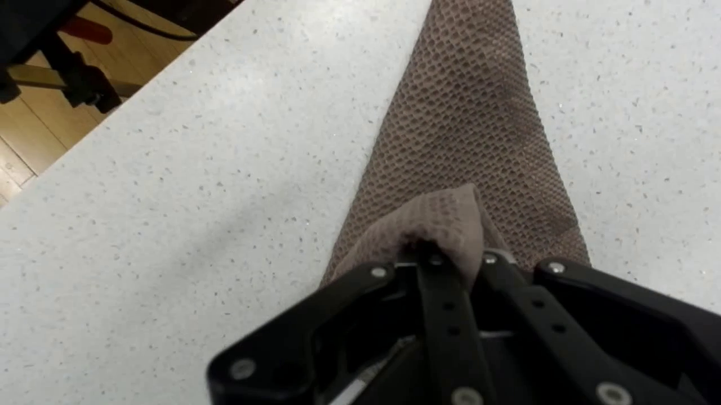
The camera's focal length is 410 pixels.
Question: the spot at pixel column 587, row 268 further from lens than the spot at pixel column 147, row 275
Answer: no

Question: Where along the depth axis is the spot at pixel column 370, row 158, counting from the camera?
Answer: Depth: 25.9 centimeters.

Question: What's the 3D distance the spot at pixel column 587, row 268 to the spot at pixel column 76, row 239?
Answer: Estimated: 29.6 centimeters.

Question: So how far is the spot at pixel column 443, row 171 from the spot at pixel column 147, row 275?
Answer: It comes to 20.6 centimeters.

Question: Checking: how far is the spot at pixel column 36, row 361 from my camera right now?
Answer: I'd estimate 28.7 centimeters.

